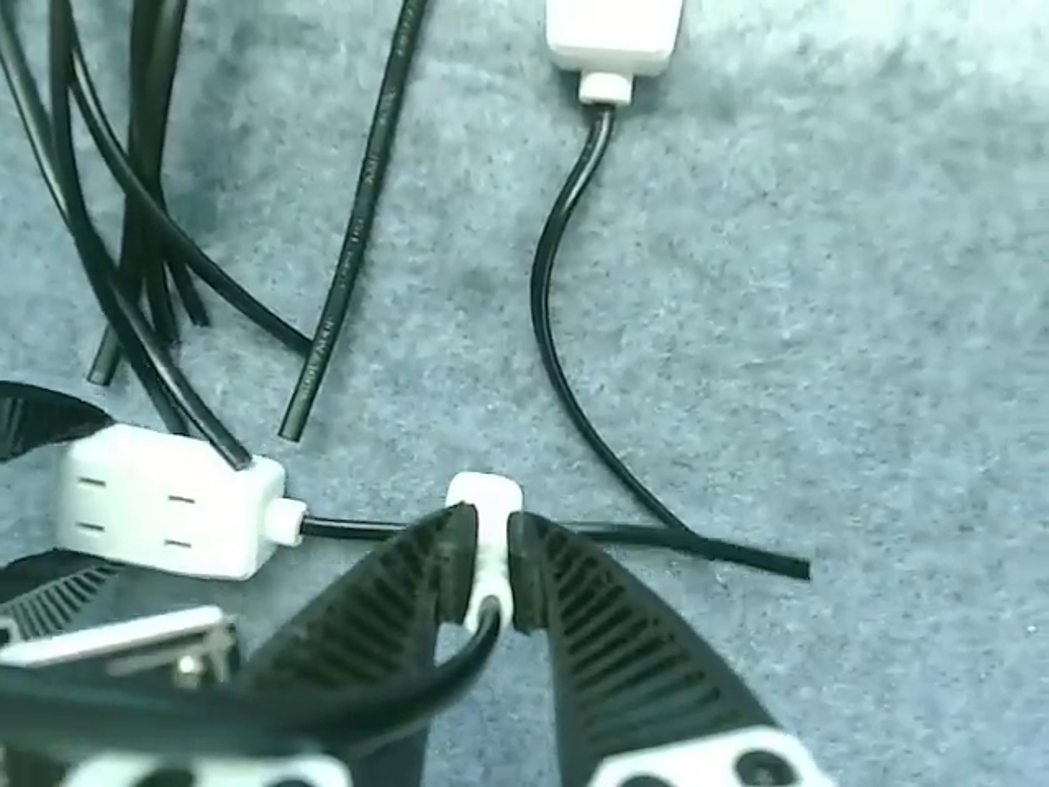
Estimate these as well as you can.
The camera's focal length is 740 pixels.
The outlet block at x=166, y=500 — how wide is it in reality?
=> Approx. 1.2 inches
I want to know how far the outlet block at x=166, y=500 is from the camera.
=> Approx. 6.7 inches
